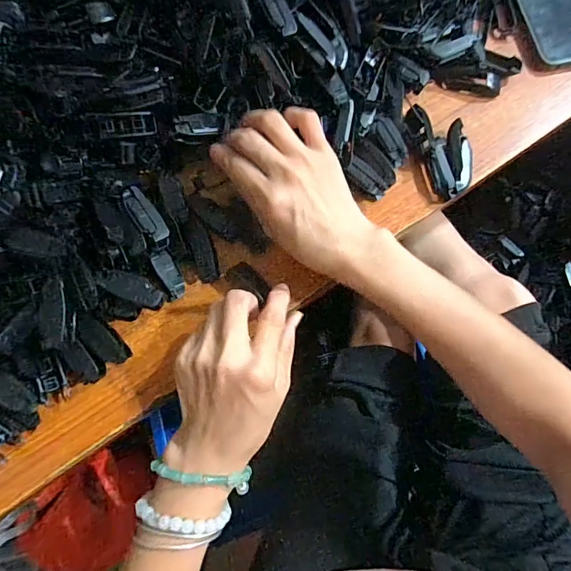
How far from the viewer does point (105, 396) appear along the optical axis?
0.321m

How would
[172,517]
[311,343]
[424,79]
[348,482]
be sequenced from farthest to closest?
[311,343] → [348,482] → [424,79] → [172,517]

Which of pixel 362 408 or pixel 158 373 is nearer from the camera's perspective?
pixel 158 373

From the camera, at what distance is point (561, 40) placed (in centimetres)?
35.8

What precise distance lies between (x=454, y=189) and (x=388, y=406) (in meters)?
0.247

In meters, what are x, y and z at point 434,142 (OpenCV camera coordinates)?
(0.127, -0.122, 0.338)

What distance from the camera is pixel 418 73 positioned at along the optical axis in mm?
350

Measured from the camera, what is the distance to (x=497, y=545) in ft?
1.241

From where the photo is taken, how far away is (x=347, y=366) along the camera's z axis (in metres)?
0.506

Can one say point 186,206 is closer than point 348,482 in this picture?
Yes

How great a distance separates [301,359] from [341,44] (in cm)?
35.0

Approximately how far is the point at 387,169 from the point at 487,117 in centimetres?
11.8

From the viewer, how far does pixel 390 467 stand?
0.440 meters

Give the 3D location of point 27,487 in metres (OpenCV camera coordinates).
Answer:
(-0.179, 0.141, 0.314)

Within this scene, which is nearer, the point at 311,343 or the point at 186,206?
the point at 186,206

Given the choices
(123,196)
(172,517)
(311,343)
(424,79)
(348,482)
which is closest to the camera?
(172,517)

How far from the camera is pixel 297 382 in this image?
0.505 m

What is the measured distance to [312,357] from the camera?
0.517 metres

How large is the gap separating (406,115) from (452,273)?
183mm

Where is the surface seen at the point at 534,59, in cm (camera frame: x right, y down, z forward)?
(23.5, -21.3, 36.2)

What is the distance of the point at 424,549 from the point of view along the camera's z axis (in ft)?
1.321

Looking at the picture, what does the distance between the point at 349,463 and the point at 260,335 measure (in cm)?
26.0

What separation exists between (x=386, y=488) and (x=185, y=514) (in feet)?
0.789
